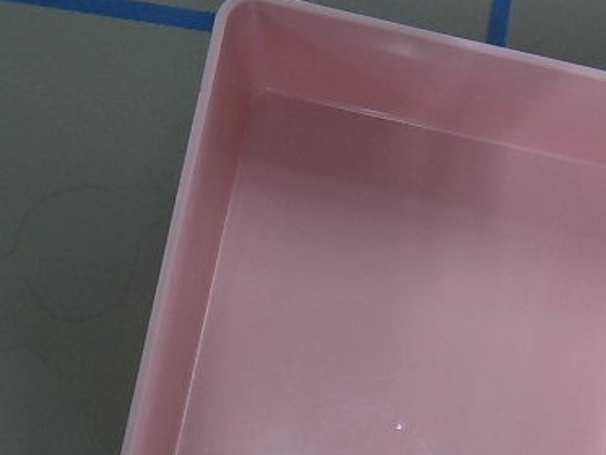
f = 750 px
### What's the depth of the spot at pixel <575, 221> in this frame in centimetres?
~39.5 cm

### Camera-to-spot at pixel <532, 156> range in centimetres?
~39.7 cm

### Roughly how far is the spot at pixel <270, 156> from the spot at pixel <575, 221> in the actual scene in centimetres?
~16.4 cm

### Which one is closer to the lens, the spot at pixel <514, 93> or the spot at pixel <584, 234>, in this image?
the spot at pixel <514, 93>

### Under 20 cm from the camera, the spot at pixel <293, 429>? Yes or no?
no

